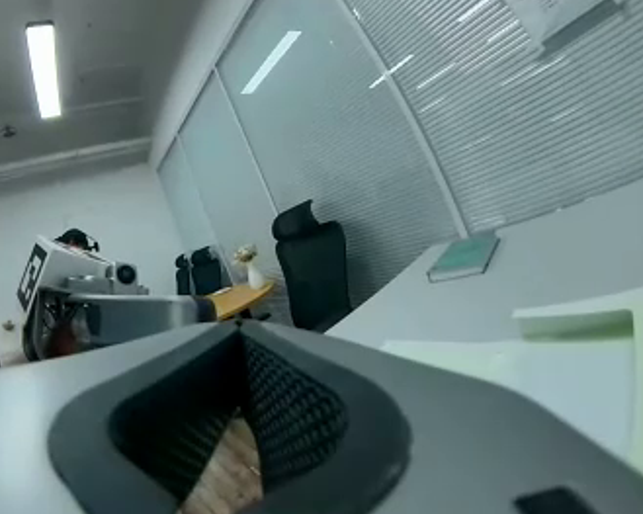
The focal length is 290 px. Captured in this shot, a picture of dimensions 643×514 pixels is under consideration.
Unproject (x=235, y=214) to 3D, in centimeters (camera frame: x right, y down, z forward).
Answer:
(-73.4, -35.7, 246.1)

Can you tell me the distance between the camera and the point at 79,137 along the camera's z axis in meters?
3.005

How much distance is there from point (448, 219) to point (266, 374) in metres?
1.296

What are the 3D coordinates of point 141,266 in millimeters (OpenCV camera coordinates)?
(-2280, 219, 3412)

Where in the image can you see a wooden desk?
(239, 299)

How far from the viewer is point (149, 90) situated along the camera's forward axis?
2.874m

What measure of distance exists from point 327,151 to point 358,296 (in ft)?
2.811

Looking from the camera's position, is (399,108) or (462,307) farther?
(399,108)

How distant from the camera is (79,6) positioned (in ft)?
5.059

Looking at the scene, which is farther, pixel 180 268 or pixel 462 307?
pixel 180 268

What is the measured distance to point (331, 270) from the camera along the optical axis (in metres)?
1.529

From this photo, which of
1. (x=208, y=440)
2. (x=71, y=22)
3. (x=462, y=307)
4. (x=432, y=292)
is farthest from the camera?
(x=71, y=22)

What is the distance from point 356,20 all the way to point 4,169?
4.065m

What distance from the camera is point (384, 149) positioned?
1.317 meters

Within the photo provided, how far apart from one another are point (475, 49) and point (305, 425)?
4.059ft

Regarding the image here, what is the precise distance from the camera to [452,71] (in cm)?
96.7

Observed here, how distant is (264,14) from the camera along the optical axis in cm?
136.9

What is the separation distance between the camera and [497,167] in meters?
1.031
